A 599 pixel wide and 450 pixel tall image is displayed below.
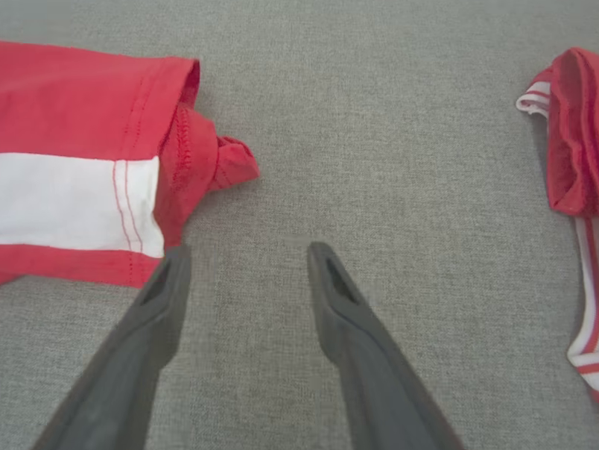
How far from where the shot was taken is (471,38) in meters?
0.257

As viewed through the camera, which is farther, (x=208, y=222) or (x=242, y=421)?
(x=208, y=222)

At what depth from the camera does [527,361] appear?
16.1cm

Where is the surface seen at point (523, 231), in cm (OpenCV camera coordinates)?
(10.8, 0.3, 18.7)

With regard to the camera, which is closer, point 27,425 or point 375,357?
point 375,357

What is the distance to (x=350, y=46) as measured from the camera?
249 millimetres

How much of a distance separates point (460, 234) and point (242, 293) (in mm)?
109

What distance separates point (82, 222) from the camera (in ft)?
0.453

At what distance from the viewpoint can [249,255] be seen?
6.87 inches

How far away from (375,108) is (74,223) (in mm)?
170

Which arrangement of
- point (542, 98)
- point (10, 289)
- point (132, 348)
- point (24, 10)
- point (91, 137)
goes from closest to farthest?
point (132, 348)
point (91, 137)
point (10, 289)
point (542, 98)
point (24, 10)

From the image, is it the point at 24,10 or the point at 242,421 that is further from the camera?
the point at 24,10

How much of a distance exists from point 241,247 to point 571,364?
0.153 meters

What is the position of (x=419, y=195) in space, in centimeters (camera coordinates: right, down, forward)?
(6.0, -1.5, 19.4)

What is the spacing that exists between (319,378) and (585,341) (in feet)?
0.374

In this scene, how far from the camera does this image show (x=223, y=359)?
0.506 feet

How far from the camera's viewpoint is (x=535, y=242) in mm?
185

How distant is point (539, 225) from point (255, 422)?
0.535 feet

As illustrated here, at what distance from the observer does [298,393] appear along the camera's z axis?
150 millimetres

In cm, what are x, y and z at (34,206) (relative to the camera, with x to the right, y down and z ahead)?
(-10.7, -0.8, 13.7)

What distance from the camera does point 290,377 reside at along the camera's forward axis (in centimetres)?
15.3

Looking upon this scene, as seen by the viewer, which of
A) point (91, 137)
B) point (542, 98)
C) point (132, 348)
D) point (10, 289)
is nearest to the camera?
point (132, 348)

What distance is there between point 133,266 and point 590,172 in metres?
0.212
